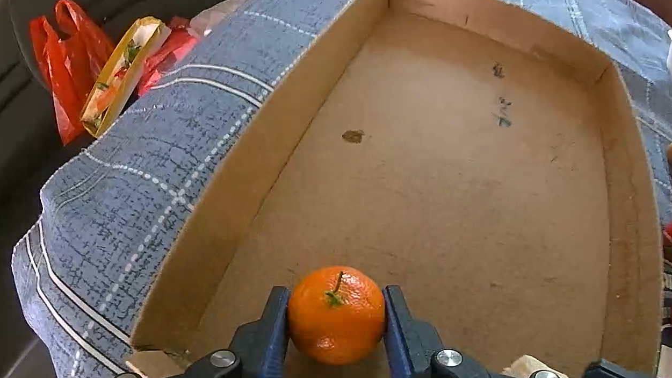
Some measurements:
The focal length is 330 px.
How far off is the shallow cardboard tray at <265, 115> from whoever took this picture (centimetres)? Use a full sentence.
From where the picture was taken, the shallow cardboard tray at <265, 115> is about 14.0 centimetres away.
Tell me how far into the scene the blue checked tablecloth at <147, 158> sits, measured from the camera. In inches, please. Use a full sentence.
Along the camera's viewing axis, the blue checked tablecloth at <147, 158> is 6.0 inches out.
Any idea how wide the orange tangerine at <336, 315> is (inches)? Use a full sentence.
The orange tangerine at <336, 315> has a width of 1.3 inches.
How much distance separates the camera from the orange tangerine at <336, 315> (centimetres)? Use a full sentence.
From where the picture was taken, the orange tangerine at <336, 315> is about 9.9 centimetres away.
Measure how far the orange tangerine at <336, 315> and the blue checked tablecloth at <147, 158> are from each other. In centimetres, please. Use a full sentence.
The distance from the orange tangerine at <336, 315> to the blue checked tablecloth at <147, 158> is 12.6 centimetres.
